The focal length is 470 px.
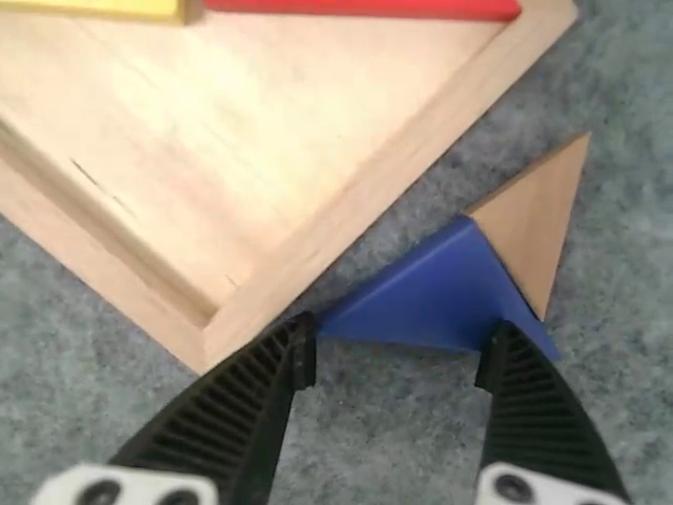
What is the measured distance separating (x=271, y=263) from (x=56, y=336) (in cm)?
5.7

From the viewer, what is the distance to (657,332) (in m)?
0.134

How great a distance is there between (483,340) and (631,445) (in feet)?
0.212

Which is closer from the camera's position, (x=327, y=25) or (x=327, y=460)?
(x=327, y=25)

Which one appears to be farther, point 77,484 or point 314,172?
point 314,172

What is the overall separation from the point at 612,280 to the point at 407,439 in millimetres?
71

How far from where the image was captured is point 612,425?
13.9 cm

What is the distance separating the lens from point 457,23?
11.1 centimetres

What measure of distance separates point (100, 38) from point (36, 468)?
0.110 m

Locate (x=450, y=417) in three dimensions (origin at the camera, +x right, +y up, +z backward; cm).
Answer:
(2.9, -4.6, -13.4)

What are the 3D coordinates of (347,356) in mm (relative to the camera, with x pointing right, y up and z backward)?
(0, -28, -127)

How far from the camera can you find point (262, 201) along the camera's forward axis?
0.379ft

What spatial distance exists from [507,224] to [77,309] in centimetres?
10.8

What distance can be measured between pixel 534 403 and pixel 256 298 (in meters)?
0.064

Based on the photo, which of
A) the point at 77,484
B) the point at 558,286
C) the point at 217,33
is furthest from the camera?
the point at 558,286

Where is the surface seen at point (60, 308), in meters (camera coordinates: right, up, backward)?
(-0.070, -0.014, -0.117)

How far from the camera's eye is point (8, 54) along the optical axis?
103mm

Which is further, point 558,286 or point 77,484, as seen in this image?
point 558,286

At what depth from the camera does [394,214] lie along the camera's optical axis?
120mm

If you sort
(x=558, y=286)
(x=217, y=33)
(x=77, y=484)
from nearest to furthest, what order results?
(x=77, y=484), (x=217, y=33), (x=558, y=286)

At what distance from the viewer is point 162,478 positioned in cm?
7.1

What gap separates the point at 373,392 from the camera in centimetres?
13.0

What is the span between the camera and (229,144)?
112 millimetres
